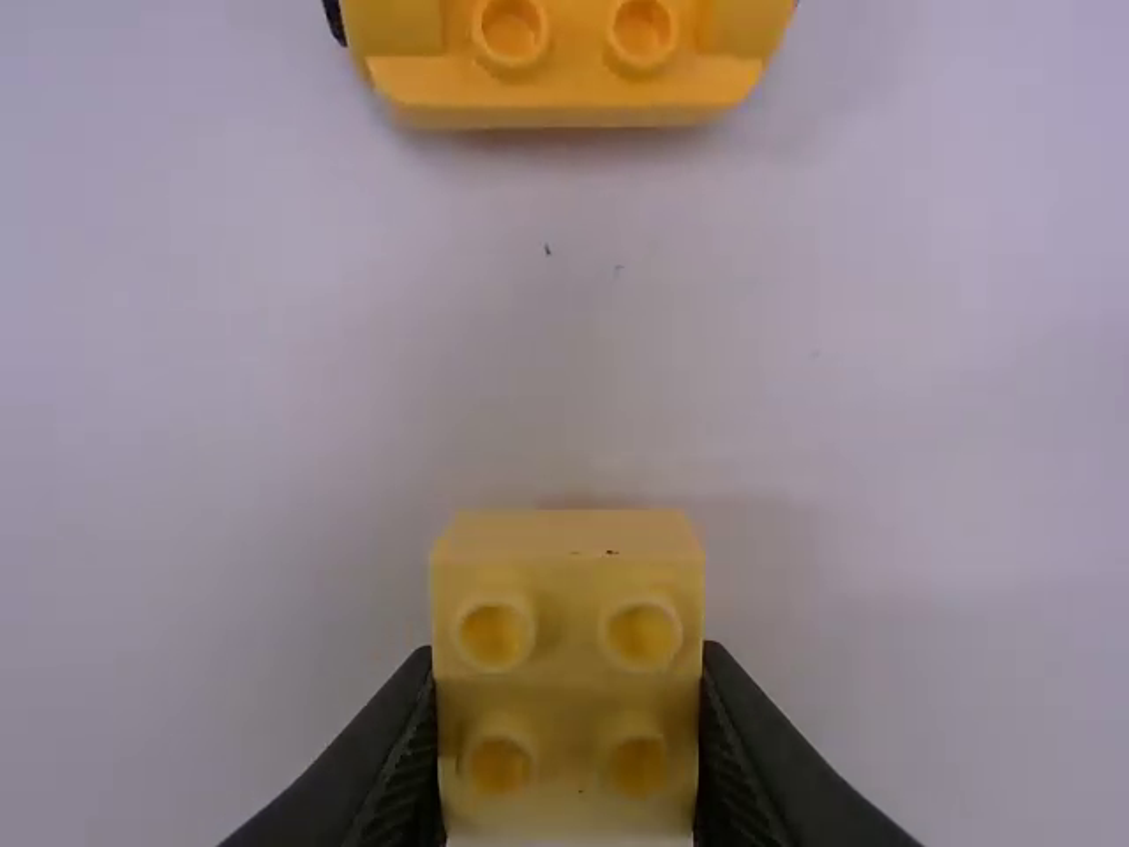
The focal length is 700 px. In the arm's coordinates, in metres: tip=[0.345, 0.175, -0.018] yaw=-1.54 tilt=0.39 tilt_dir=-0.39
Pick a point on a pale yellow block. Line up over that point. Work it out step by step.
Pale yellow block: pixel (568, 708)
Spot straight below the gripper: (571, 685)
Gap right in the picture ≈ -0.003 m
Gap up in the picture ≈ 0.003 m
Picture right, in the arm's axes = (cos(yaw), sin(yaw)) = (cos(-1.54), sin(-1.54)) = (0.031, -1.000)
Picture up, in the arm's axes = (-sin(yaw), cos(yaw)) = (1.000, 0.031)
Move = gap right * picture right + gap up * picture up = -0.003 * (0.031, -1.000) + 0.003 * (1.000, 0.031) = (0.003, 0.003) m
Target = tip + move = (0.345, 0.175) + (0.003, 0.003) = (0.348, 0.178) m
Distance to move = sqrt(0.003^2 + 0.003^2) = 0.004 m
Already lined up (within 0.02 m)? 0.004 < 0.02, so yes
